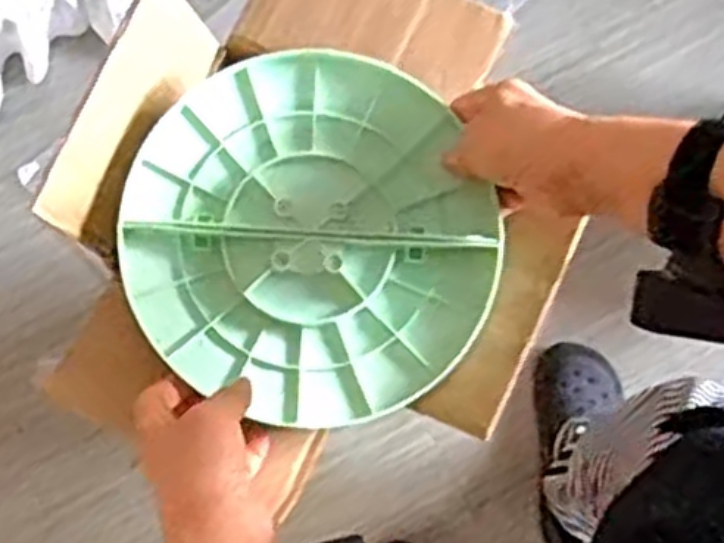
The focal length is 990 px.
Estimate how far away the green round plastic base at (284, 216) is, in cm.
60.6
